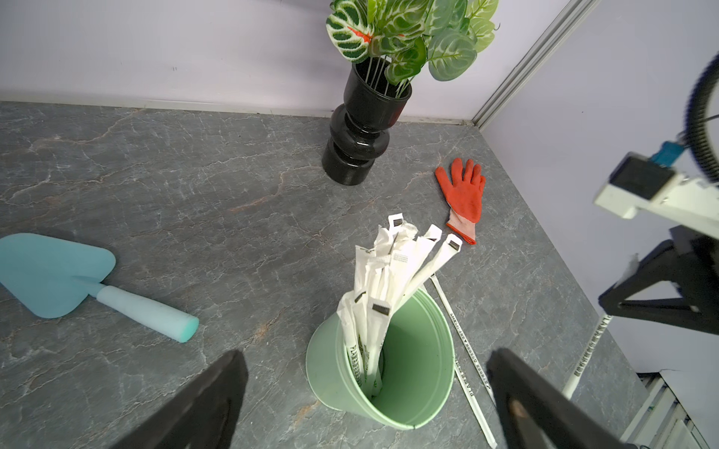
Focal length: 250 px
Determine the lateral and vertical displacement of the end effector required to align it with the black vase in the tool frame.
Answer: 0.1 cm to the right, then 4.8 cm up
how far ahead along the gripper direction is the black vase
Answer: 31.5 cm
